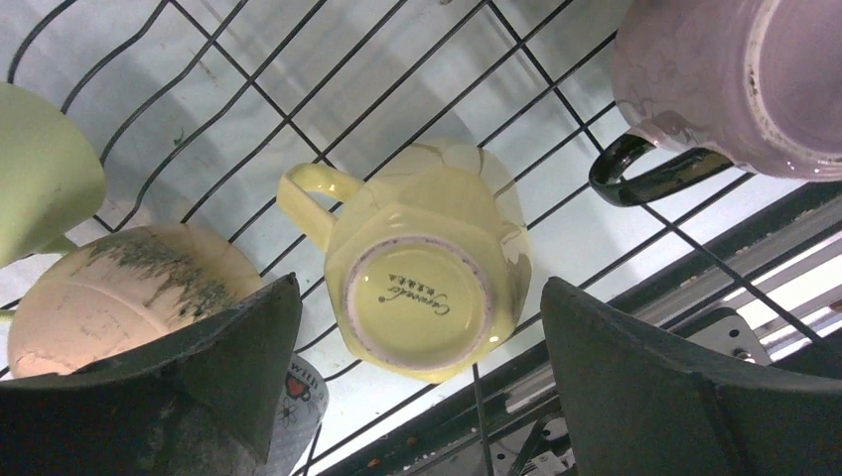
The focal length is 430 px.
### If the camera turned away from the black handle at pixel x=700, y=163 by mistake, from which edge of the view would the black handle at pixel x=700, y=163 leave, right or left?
right

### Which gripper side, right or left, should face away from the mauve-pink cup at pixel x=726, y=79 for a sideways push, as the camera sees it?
left

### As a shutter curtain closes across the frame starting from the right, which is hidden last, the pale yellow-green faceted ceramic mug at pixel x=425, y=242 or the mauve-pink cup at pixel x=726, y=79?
the pale yellow-green faceted ceramic mug

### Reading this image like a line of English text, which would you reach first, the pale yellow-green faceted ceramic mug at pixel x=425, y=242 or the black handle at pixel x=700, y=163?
the pale yellow-green faceted ceramic mug

